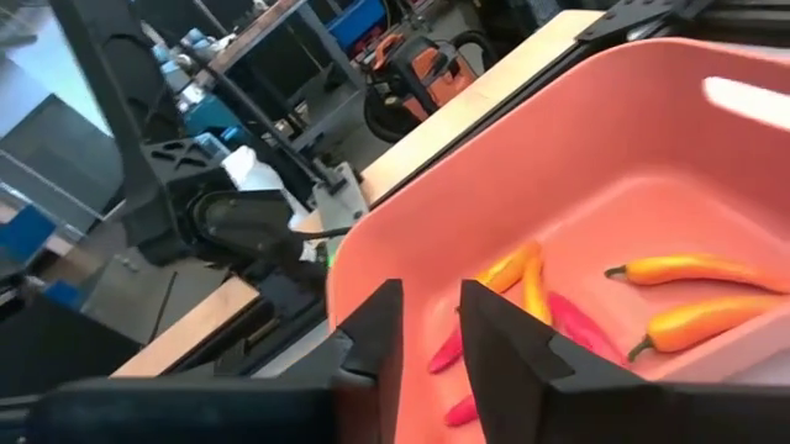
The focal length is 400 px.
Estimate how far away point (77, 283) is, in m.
3.604
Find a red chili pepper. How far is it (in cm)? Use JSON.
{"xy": [574, 322], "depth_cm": 19.4}
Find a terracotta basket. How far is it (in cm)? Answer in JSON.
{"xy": [630, 170], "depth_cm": 23.7}
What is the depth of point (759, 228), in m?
0.180
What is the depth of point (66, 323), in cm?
240.3
